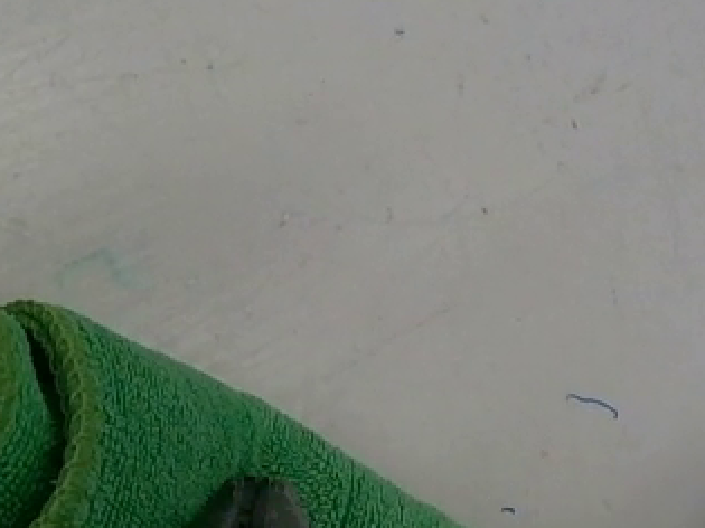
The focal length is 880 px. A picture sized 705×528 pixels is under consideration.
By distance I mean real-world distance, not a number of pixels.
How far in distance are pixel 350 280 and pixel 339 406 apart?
2.8cm

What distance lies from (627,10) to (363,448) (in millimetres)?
161

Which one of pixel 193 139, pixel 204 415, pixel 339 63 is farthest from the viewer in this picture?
pixel 339 63

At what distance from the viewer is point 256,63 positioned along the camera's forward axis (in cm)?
18.5

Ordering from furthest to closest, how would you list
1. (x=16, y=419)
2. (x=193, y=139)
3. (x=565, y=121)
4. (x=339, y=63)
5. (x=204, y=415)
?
1. (x=565, y=121)
2. (x=339, y=63)
3. (x=193, y=139)
4. (x=204, y=415)
5. (x=16, y=419)

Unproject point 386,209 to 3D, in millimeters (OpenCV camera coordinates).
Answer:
(7, -12, 203)

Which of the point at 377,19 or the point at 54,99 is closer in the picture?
the point at 54,99

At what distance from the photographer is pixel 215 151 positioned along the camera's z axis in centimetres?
17.7

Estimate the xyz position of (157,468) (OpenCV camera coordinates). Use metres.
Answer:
(-0.029, 0.030, 0.125)

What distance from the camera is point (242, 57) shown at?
7.21 inches

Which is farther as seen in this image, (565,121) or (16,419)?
(565,121)

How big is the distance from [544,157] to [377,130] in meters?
0.059

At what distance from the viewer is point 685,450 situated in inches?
10.70

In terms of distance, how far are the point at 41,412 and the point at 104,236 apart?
0.050 meters

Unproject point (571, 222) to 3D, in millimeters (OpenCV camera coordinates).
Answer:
(60, -11, 246)

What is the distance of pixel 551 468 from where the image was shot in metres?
0.232

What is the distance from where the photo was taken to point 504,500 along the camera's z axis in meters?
0.219

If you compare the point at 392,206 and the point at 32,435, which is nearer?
the point at 32,435

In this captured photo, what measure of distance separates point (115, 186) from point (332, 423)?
6.8 cm

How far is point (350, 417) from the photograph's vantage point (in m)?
0.191

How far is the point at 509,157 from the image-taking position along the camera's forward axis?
0.761ft

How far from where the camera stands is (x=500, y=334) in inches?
8.80
